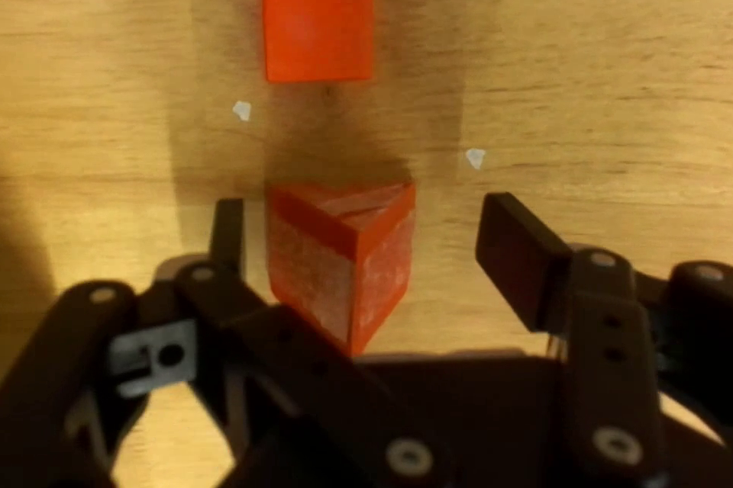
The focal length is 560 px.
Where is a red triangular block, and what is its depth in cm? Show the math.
Position in the image: (314, 269)
Edges: (266, 268), (410, 267)
Size in pixels = √((410 - 266)² + (268 - 267)²) = 144 px
Real size ≈ 4.4 cm
Distance from the camera = focal length · real size / size in pixels = 560 · 4.4 / 144 = 17.1 cm
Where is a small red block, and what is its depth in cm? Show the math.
Position in the image: (318, 14)
Edges: (260, 12), (373, 12)
Size in pixels = 373 - 260 = 113 px
Real size ≈ 3.0 cm
Distance from the camera = focal length · real size / size in pixels = 560 · 3.0 / 113 = 14.9 cm
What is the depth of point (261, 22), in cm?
16.4
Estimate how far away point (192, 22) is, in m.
0.165
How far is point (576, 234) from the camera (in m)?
0.185
